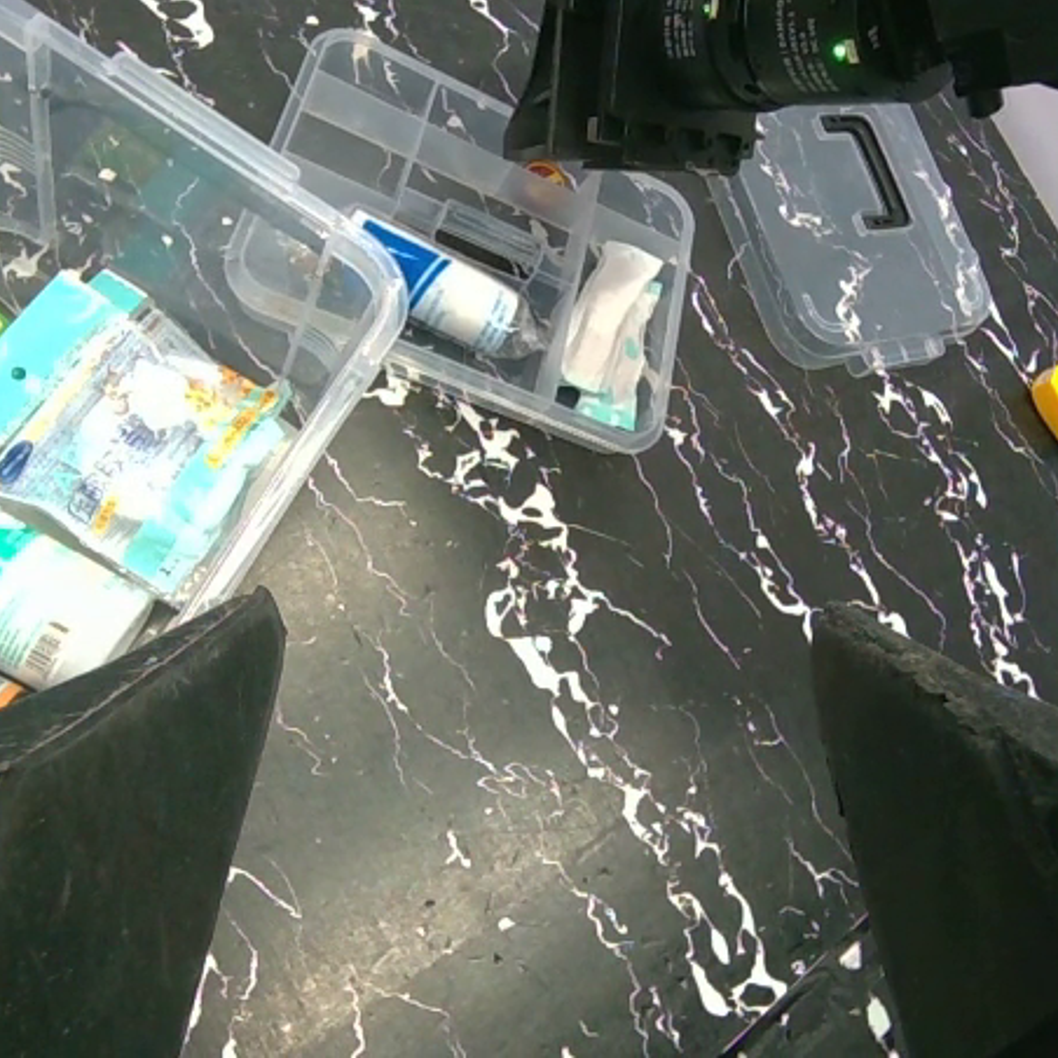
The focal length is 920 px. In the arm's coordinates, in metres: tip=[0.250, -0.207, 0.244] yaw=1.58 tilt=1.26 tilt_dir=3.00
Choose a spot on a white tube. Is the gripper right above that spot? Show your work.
White tube: pixel (450, 296)
Where the gripper would land: (285, 740)
Offset right in the image ~ 0.045 m
Offset up in the image ~ 0.187 m
Image right, in the arm's axes = (cos(yaw), sin(yaw)) = (cos(1.58), sin(1.58)) = (-0.009, 1.000)
Image up, in the arm's axes = (-sin(yaw), cos(yaw)) = (-1.000, -0.009)
Move = offset right * image right + offset up * image up = 0.045 * (-0.009, 1.000) + 0.187 * (-1.000, -0.009) = (-0.187, 0.043) m
New position = tip + move = (0.250, -0.207) + (-0.187, 0.043) = (0.063, -0.164) m
Distance to move = sqrt((-0.187)**2 + 0.043**2) = 0.192 m
Lined up (within 0.02 m)? 0.192 >= 0.02, so no
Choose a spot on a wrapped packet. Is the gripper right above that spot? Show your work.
Wrapped packet: pixel (612, 319)
Where the gripper would land: (285, 740)
Offset right in the image ~ 0.130 m
Offset up in the image ~ 0.203 m
Image right, in the arm's axes = (cos(yaw), sin(yaw)) = (cos(1.58), sin(1.58)) = (-0.009, 1.000)
Image up, in the arm's axes = (-sin(yaw), cos(yaw)) = (-1.000, -0.009)
Move = offset right * image right + offset up * image up = 0.130 * (-0.009, 1.000) + 0.203 * (-1.000, -0.009) = (-0.204, 0.128) m
New position = tip + move = (0.250, -0.207) + (-0.204, 0.128) = (0.046, -0.079) m
Distance to move = sqrt((-0.204)**2 + 0.128**2) = 0.241 m
Lined up (within 0.02 m)? 0.241 >= 0.02, so no
